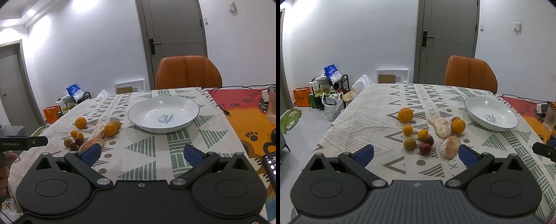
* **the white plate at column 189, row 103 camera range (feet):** 1.2
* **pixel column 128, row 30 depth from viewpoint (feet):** 5.0
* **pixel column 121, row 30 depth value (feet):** 5.1
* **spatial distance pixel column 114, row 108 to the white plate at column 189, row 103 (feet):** 0.9
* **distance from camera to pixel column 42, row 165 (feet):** 0.2
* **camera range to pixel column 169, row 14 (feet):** 4.5
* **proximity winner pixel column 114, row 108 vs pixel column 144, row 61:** pixel column 114, row 108
